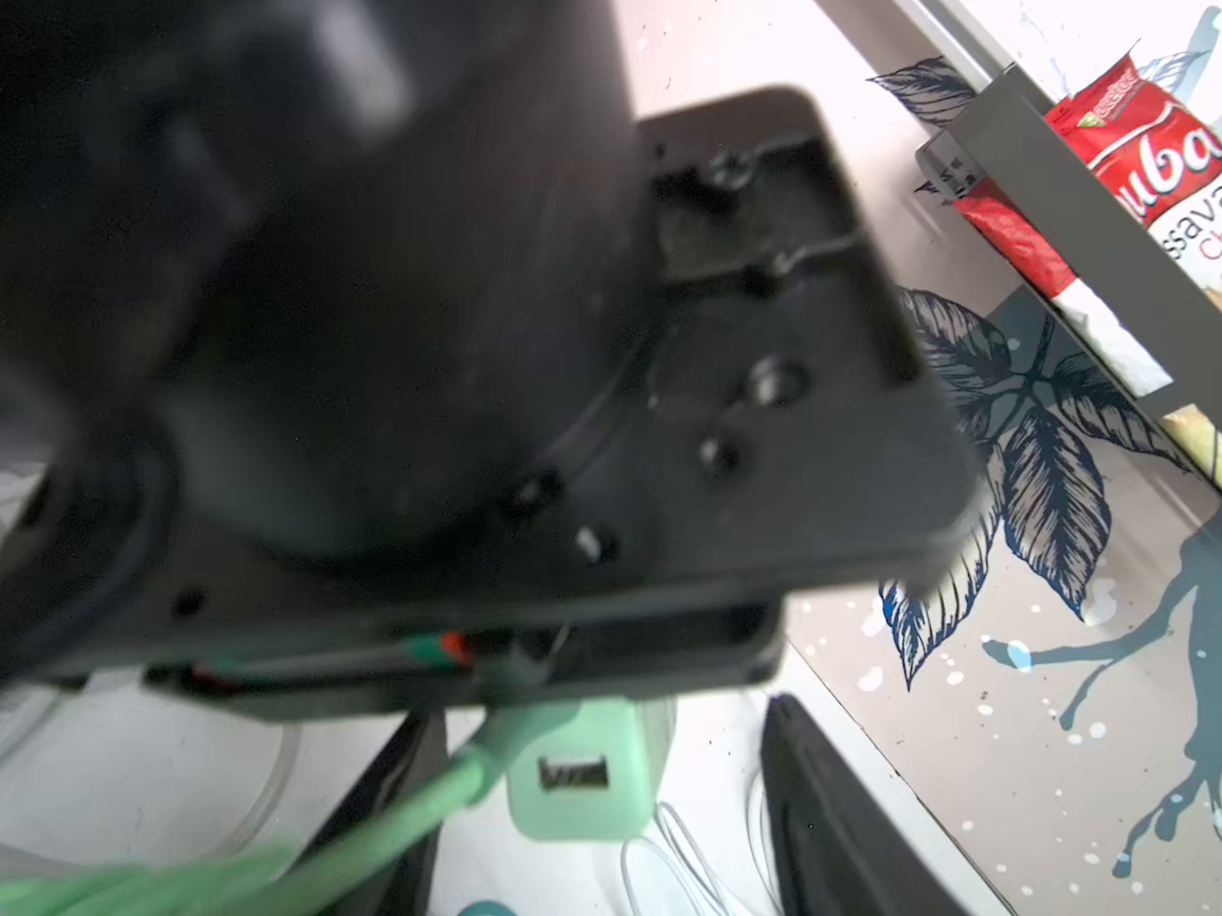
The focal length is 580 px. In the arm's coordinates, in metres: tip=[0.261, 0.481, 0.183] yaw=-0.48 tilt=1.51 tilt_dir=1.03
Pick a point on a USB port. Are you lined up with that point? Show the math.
USB port: at (557, 774)
Going straight down, the gripper lands at: (587, 733)
Offset right in the picture ~ 0.000 m
Offset up in the picture ~ -0.003 m
Picture right, in the arm's axes = (cos(yaw), sin(yaw)) = (cos(-0.48), sin(-0.48)) = (0.887, -0.462)
Picture up, in the arm's axes = (-sin(yaw), cos(yaw)) = (0.462, 0.887)
Move = offset right * picture right + offset up * picture up = 0.000 * (0.887, -0.462) + (-0.003) * (0.462, 0.887) = (-0.001, -0.003) m
Goal = tip + move = (0.261, 0.481) + (-0.001, -0.003) = (0.260, 0.478) m
Length of the move = sqrt((-0.001)**2 + (-0.003)**2) = 0.003 m
Lined up (within 0.02 m)? 0.003 < 0.02, so yes
